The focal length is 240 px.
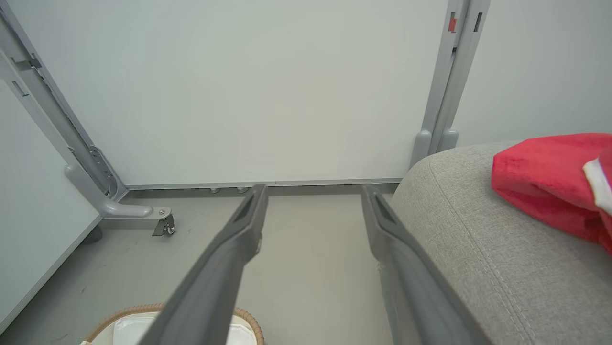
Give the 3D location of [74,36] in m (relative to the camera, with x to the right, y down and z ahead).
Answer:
(-0.529, -0.308, 0.503)

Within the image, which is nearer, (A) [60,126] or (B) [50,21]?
(B) [50,21]

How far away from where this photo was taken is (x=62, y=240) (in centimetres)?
56.2

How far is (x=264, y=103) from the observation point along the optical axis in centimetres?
58.7

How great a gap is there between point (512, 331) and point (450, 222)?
0.116 meters

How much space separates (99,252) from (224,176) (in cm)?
42.4

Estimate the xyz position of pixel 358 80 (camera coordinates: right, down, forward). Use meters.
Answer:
(0.122, -0.210, 0.545)

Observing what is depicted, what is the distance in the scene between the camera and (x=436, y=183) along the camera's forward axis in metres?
0.322

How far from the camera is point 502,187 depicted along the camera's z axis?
0.240m

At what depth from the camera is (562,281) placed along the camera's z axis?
0.588 ft

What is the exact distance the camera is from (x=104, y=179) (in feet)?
2.367

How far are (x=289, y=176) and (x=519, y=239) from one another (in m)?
0.568

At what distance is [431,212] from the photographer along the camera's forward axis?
302 millimetres

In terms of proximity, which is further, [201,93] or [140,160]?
[140,160]

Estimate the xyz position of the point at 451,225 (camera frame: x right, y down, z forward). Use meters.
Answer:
(0.168, 0.064, 0.269)

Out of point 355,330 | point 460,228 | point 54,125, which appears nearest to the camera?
point 460,228

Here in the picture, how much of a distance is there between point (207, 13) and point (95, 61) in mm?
314

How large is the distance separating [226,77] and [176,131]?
22.3 cm

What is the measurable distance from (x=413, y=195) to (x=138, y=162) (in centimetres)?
77.7

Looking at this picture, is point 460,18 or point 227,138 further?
point 227,138

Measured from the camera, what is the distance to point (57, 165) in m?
0.555

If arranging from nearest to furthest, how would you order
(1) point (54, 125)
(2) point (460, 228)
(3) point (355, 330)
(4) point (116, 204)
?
(2) point (460, 228), (3) point (355, 330), (1) point (54, 125), (4) point (116, 204)

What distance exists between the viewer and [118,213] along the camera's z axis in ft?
2.169
